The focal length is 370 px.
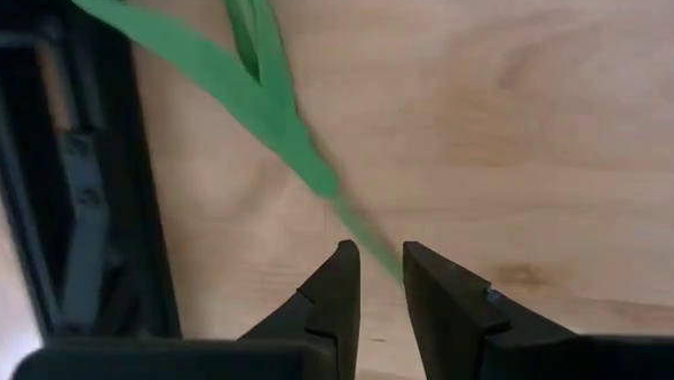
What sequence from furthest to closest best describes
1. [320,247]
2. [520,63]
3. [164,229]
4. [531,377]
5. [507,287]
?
[164,229] > [320,247] > [507,287] > [520,63] > [531,377]

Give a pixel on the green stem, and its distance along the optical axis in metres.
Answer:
(378, 252), 0.169 metres

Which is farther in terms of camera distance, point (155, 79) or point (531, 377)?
point (155, 79)

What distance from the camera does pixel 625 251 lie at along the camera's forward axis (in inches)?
5.44

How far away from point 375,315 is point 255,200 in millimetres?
80

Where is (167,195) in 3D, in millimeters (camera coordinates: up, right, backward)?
(-3, -88, -194)

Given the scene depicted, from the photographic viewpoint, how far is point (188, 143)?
0.181m

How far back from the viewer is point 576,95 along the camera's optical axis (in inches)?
5.05

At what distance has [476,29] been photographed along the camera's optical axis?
0.431 ft

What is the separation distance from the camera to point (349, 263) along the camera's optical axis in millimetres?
86

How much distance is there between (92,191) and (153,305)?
6.7 cm

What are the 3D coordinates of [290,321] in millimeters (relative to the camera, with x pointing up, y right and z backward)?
(-22, -8, -61)

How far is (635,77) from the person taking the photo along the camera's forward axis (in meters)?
0.122

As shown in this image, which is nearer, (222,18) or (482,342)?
(482,342)

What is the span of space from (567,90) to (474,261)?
0.075m

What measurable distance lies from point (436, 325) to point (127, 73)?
0.574ft

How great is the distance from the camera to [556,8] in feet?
0.403

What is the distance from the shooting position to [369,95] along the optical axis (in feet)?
0.490
